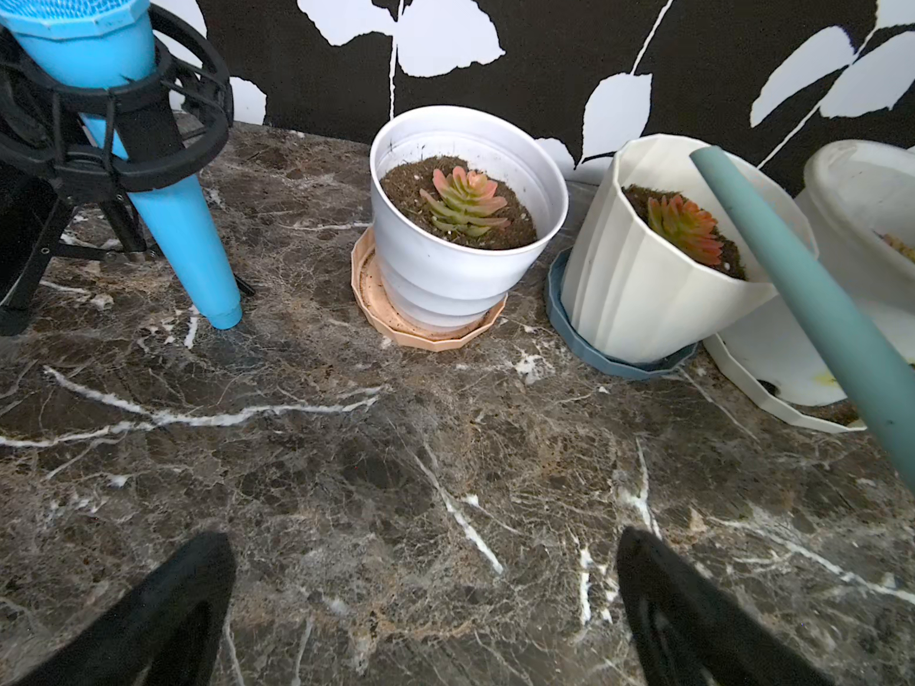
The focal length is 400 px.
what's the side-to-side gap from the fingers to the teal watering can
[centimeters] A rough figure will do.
Right 17 centimeters
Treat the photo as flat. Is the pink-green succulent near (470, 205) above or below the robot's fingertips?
Above
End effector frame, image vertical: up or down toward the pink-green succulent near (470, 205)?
Up
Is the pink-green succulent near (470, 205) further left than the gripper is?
No
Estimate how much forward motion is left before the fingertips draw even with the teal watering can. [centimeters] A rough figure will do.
6 centimeters
